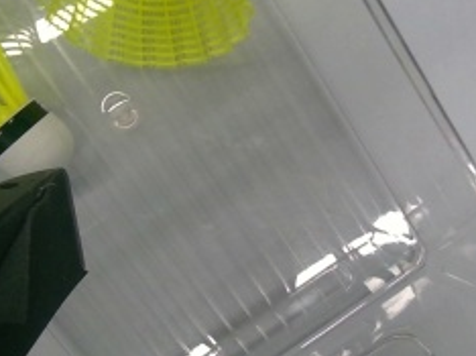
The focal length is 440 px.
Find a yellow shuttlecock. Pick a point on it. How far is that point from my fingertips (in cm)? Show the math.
Where the fingertips would meet: at (298, 192), depth ≈ 10.8 cm
Yellow shuttlecock: at (159, 17), depth ≈ 16.2 cm
Forward = object depth - fingertip depth = 16.2 - 10.8 = 5.4 cm
Right of the fingertips ≈ -4.9 cm
Down from the fingertips ≈ -6.7 cm
Straight-line distance = √(forward² + right² + down²) = √(5.4² + (-4.9)² + (-6.7)²) = 9.9 cm
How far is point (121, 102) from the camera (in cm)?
17.6
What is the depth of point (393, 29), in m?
0.19
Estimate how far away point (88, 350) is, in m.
0.19
